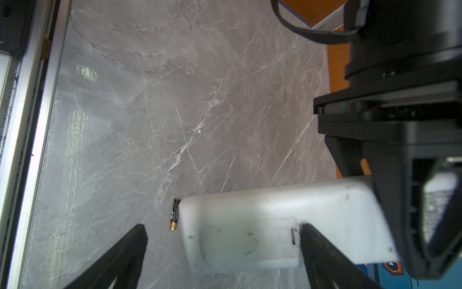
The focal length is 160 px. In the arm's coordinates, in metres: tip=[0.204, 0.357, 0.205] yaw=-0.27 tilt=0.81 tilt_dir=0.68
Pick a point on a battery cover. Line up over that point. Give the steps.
Battery cover: pixel (249, 240)
Where the gripper would land: (220, 230)
Error right in the picture: about 0.015 m
Error up in the picture: about -0.006 m
Picture right, in the arm's axes = (cos(yaw), sin(yaw)) = (cos(-0.27), sin(-0.27)) = (0.964, -0.267)
Picture up, in the arm's axes = (-sin(yaw), cos(yaw)) = (0.267, 0.964)
Move = error right * picture right + error up * picture up = 0.015 * (0.964, -0.267) + (-0.006) * (0.267, 0.964) = (0.013, -0.010) m
New position = tip + move = (0.204, 0.357) + (0.013, -0.010) = (0.217, 0.347) m
Length of the move = sqrt(0.013^2 + (-0.010)^2) = 0.016 m
Lined up to begin with (within 0.02 m)? 0.016 < 0.02, so yes
